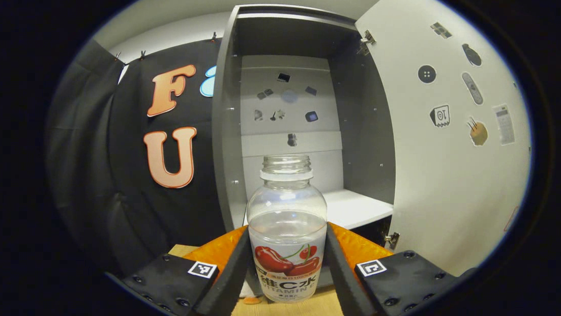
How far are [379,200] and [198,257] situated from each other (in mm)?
443

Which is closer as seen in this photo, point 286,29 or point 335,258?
point 335,258

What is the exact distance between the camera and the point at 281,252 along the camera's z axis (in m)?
0.097

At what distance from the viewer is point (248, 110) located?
0.544 m

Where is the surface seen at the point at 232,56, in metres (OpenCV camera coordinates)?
(-0.116, -0.263, 0.301)

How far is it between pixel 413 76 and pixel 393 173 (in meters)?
0.255

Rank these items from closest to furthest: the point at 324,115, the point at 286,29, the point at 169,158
the point at 286,29 < the point at 324,115 < the point at 169,158

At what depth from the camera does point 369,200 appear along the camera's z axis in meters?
0.399

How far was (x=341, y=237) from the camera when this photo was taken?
108mm

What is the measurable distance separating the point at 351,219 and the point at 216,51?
1.087m

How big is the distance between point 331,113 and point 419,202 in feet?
1.545

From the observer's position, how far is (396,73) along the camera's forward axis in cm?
24.6

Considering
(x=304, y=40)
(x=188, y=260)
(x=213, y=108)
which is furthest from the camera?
(x=304, y=40)

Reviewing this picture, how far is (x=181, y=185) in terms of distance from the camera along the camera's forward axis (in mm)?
669

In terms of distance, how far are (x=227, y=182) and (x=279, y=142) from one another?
0.336 m

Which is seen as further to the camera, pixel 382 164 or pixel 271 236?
pixel 382 164

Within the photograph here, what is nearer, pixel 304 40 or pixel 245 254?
pixel 245 254

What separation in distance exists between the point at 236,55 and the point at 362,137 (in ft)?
1.487

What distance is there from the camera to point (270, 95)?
55.5 cm

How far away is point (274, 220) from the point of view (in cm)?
10.5

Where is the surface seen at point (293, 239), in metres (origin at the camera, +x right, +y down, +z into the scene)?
(0.008, 0.063, 0.098)

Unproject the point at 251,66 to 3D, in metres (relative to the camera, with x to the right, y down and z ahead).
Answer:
(-0.119, -0.393, 0.533)

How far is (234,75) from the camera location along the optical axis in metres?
0.361
